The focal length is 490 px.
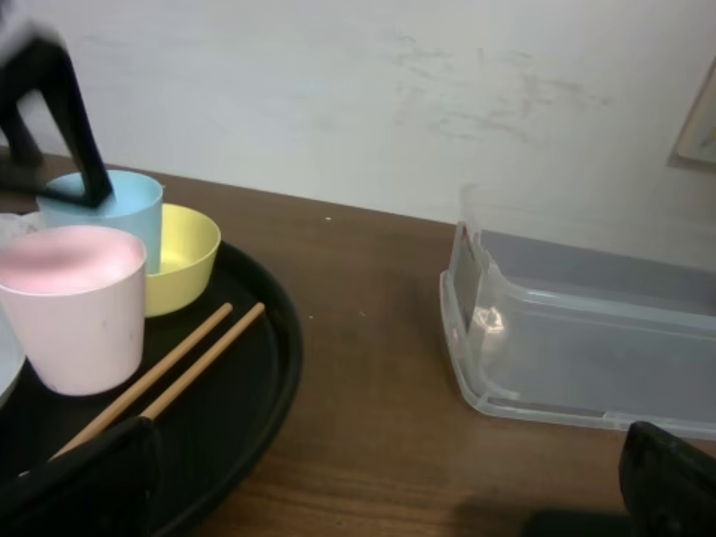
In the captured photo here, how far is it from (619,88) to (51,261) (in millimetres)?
566

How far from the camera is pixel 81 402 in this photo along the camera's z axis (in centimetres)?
30.0

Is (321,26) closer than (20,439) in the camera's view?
No

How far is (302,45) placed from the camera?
0.537 m

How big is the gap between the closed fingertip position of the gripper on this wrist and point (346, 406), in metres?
0.241

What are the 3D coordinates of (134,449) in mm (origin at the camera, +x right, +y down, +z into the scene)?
(-40, 32, 89)

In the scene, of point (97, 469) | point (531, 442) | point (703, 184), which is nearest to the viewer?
point (97, 469)

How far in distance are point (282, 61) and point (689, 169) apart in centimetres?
50.3

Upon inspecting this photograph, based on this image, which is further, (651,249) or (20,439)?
(651,249)

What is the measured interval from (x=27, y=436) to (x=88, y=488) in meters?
0.251

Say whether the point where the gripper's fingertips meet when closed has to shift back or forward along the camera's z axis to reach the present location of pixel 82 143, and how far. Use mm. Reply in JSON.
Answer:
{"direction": "forward", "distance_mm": 117}

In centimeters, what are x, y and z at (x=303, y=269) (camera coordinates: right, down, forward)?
(-5.2, 0.1, 47.5)

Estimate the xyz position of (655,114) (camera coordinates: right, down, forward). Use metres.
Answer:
(0.346, -0.179, 0.537)

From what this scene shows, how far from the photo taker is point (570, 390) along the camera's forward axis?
1.087 ft

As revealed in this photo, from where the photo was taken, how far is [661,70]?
51.3 centimetres

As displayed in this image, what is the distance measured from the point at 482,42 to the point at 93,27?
1.411ft

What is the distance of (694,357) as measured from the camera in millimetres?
304

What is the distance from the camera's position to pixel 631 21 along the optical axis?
0.493 m

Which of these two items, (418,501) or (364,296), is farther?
(364,296)

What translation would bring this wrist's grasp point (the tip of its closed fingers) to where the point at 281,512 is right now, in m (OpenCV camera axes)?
(-0.046, 0.094, 0.163)

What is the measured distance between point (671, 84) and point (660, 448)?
58.4 centimetres

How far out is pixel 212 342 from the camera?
358 millimetres

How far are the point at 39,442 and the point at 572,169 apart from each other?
0.574 metres

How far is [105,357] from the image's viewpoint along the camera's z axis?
288 mm

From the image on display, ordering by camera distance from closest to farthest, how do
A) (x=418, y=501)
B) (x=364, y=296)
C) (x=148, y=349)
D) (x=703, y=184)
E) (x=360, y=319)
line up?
(x=418, y=501) → (x=148, y=349) → (x=360, y=319) → (x=364, y=296) → (x=703, y=184)

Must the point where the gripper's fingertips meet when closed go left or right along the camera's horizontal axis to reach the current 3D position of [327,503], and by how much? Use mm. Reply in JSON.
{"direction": "left", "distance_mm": 22}

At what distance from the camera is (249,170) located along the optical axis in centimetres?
61.6
